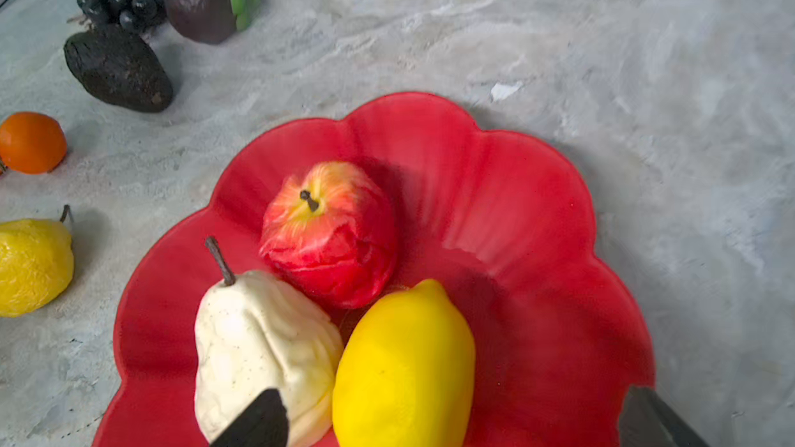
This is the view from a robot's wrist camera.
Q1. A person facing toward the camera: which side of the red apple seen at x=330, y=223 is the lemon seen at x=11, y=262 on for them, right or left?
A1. right

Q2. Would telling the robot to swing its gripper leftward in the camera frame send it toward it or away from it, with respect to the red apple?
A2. toward it

